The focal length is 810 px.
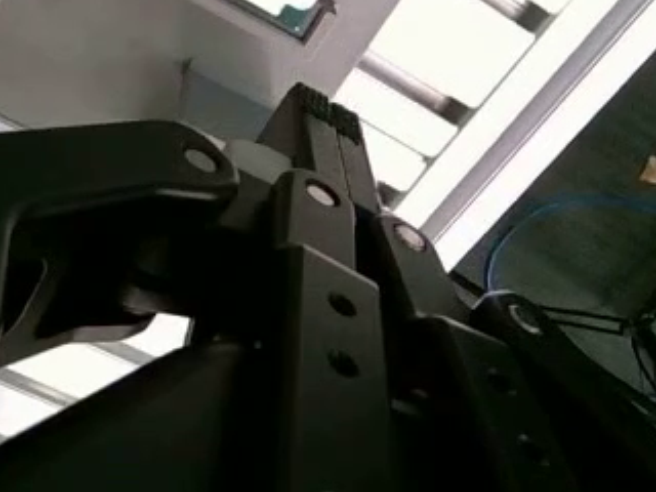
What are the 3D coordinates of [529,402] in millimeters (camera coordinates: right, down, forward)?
(23, 18, 97)

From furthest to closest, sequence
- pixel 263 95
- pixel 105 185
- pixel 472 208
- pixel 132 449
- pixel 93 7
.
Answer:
pixel 472 208, pixel 263 95, pixel 93 7, pixel 105 185, pixel 132 449

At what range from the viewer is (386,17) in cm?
25.7

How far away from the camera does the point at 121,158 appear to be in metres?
0.106

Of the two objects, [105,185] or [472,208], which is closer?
[105,185]

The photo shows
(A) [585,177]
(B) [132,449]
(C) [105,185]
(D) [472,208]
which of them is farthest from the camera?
(A) [585,177]

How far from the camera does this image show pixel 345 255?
0.115m

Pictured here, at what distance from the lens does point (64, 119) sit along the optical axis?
0.877 feet

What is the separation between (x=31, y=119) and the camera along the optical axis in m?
0.266

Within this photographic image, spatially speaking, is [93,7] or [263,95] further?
[263,95]

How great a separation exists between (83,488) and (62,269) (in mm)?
41

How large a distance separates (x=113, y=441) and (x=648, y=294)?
5.016 feet

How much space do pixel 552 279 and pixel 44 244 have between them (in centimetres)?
142.6

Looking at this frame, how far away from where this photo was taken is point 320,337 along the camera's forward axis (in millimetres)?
89

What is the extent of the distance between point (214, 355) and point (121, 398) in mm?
14

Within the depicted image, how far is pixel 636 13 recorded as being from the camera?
270mm

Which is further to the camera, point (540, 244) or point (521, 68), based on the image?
point (540, 244)

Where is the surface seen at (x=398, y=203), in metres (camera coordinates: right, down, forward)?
(0.026, -0.016, 0.307)

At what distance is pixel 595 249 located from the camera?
1.423 m

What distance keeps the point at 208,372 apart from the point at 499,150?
227 millimetres

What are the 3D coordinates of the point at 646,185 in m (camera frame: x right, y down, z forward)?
(0.505, -0.099, 1.353)

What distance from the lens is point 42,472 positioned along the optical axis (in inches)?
2.60

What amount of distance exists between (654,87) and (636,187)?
17.8 cm
